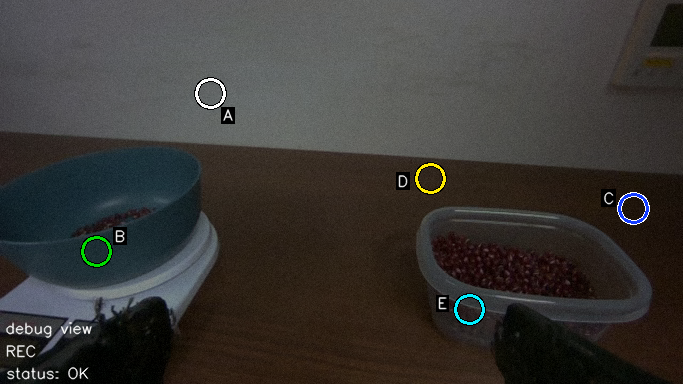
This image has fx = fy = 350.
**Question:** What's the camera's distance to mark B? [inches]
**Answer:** 9.7 inches

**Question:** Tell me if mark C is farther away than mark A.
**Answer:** no

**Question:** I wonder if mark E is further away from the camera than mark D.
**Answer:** no

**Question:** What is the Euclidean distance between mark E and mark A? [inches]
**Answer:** 21.6 inches

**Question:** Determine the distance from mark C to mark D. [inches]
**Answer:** 11.0 inches

